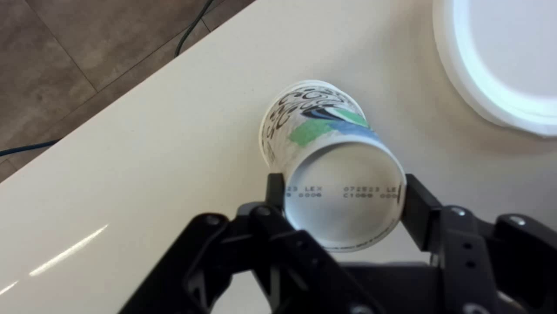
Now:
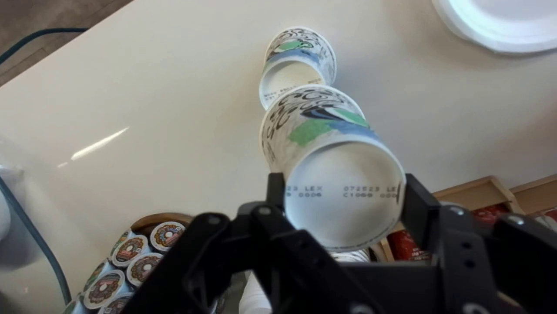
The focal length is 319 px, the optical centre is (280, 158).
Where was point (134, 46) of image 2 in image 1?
[86, 178]
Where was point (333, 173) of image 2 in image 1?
moved
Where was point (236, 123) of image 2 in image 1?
hidden
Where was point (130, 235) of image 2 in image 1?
out of view
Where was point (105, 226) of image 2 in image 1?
out of view
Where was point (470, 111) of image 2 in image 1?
[522, 205]
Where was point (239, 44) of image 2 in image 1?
[220, 161]
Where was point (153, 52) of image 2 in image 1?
[111, 183]
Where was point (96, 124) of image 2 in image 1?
[41, 280]
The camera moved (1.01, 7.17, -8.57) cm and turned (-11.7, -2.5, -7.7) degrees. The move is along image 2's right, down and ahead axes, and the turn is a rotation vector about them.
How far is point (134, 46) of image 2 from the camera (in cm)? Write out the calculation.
In image 1: (86, 178)
Lens distortion: small
With the camera's turn undone = (86, 178) rotated by (11.7, 2.5, 7.7) degrees = (105, 88)
Parallax in y = 88 - 46 = 42 px
Pixels from centre = 88 - 158 = -70 px
Depth = (focal length × move down - pixels from centre × move ahead) / parallax = (319 × 7.17 - (-70) × (-8.57)) / 42 = (2287.23 - 599.9) / 42 = 1687.33 / 42 = 40.2 cm
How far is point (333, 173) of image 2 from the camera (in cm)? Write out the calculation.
In image 1: it moved, so can't triangulate
Estimated depth ≈ 15.6 cm
